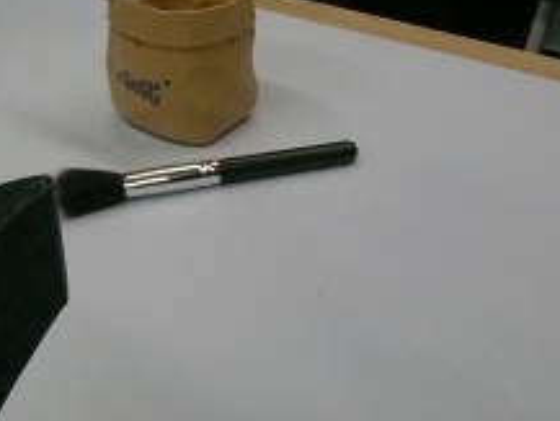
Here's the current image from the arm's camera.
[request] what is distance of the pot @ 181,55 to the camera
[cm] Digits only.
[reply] 27.1
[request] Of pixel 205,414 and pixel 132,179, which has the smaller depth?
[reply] pixel 205,414
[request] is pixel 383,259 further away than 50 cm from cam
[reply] No
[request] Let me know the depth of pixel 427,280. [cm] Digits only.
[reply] 23.2
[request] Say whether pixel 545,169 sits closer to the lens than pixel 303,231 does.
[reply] No
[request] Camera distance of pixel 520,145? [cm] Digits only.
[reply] 31.3
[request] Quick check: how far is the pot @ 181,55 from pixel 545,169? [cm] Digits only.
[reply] 19.8
